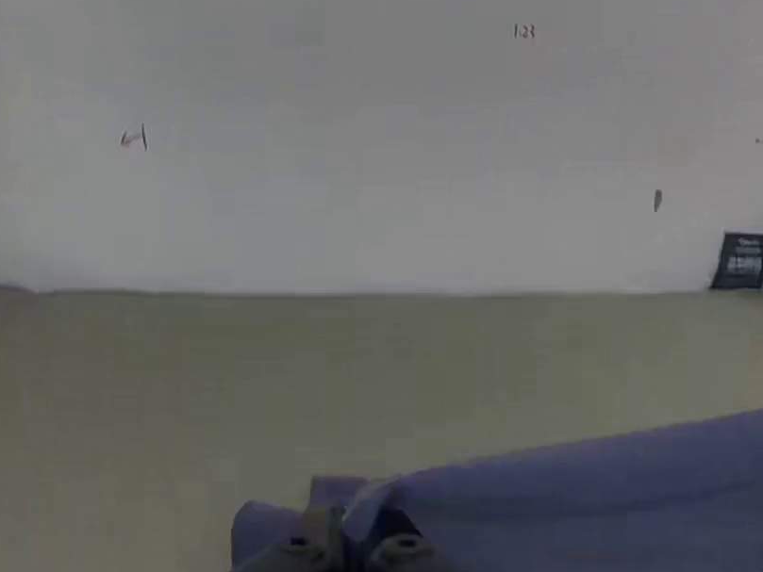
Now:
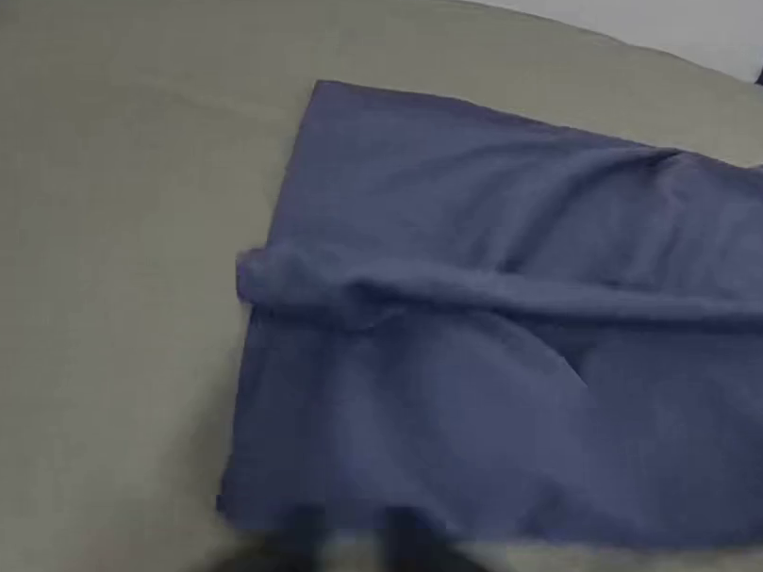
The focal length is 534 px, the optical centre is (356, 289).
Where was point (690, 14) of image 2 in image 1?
[642, 242]
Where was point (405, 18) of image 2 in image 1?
[371, 362]
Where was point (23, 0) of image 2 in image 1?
out of view
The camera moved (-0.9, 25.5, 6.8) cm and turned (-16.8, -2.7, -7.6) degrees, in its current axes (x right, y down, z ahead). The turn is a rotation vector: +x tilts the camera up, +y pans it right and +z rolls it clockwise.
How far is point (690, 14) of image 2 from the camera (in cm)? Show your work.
Match in image 1: (642, 242)
Lens distortion: too large to triangulate
Estimated depth ≈ 84.2 cm
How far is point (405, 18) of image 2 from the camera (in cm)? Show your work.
Match in image 1: (371, 362)
Lens distortion: too large to triangulate
Estimated depth ≈ 66.1 cm
